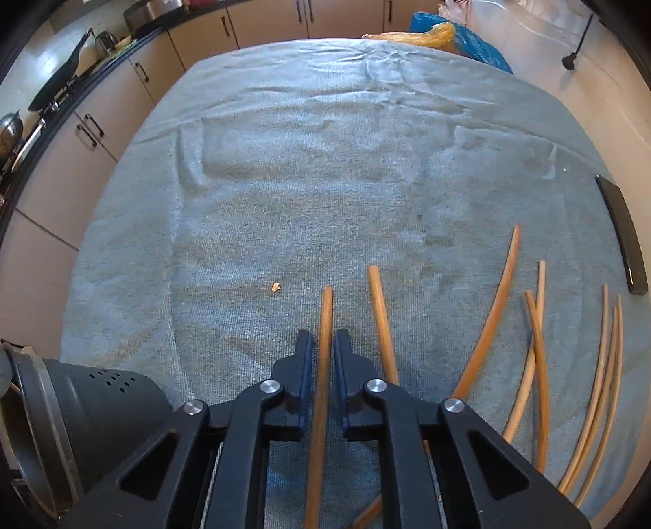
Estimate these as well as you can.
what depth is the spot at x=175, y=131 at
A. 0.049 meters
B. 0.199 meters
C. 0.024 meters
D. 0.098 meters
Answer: B.
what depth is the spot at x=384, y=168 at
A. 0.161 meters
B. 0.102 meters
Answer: A.
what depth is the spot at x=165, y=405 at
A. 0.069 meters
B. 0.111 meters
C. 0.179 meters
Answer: B.
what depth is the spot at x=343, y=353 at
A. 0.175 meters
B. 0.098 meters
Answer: B.
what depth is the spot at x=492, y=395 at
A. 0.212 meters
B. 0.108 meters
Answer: B.
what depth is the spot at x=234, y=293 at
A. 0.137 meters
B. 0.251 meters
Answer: A.
